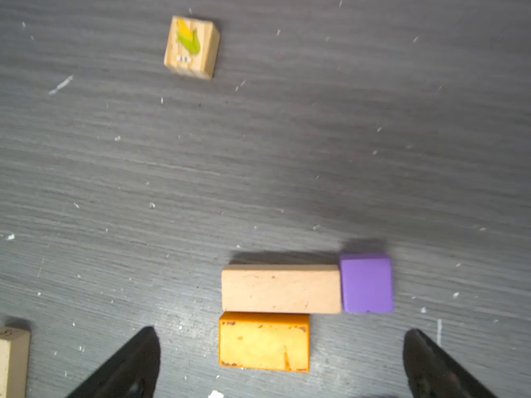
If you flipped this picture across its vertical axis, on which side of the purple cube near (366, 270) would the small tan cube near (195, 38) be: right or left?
right
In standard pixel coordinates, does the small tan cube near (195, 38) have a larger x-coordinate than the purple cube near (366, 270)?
no
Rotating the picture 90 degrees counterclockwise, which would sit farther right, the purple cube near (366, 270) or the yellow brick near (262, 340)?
the yellow brick
